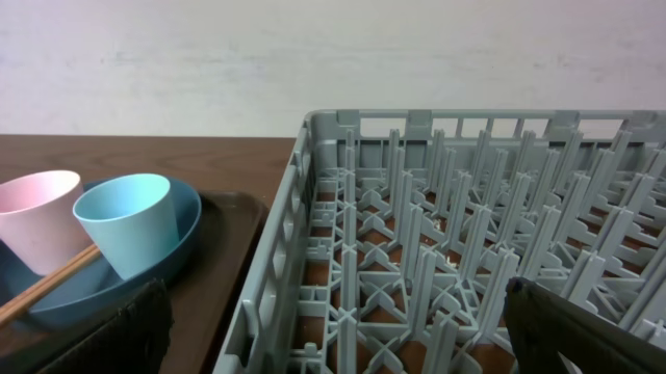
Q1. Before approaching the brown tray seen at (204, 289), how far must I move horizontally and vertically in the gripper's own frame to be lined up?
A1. It's 12.0 centimeters left and 15.1 centimeters down.

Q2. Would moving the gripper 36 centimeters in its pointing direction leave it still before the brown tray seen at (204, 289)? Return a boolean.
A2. false

